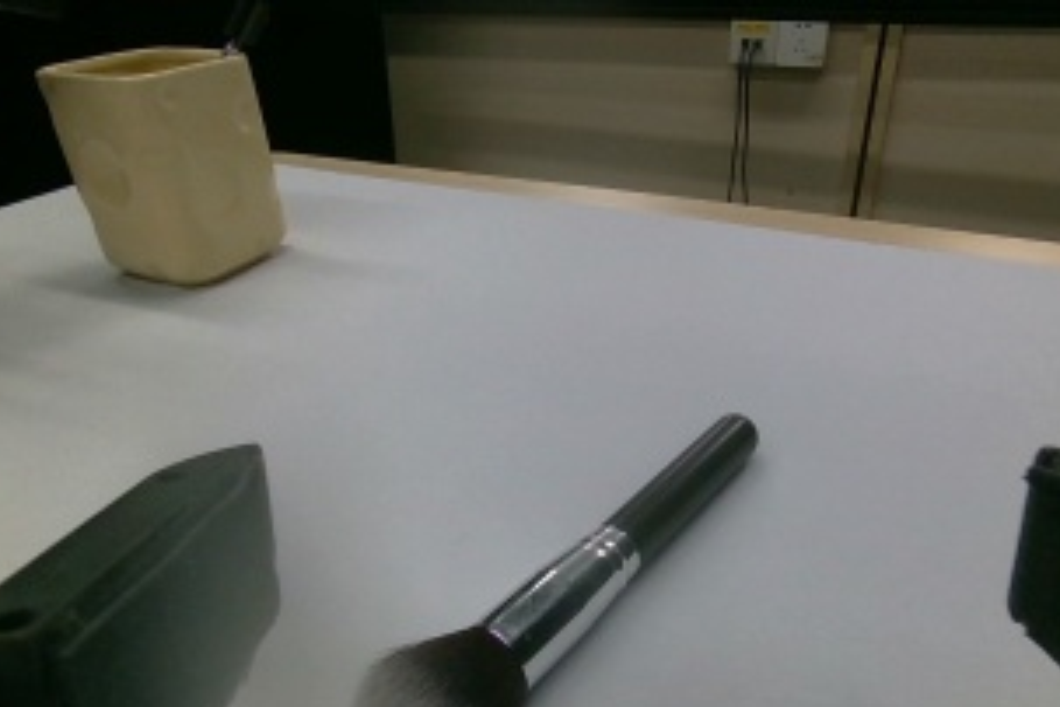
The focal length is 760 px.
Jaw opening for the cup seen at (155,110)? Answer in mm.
About 97mm.
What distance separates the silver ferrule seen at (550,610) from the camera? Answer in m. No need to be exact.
About 0.19m.
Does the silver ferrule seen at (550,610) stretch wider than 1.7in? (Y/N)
N.
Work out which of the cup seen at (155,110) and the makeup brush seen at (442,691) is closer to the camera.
The makeup brush.
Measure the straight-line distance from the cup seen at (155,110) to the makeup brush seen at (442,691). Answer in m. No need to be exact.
About 0.33m.
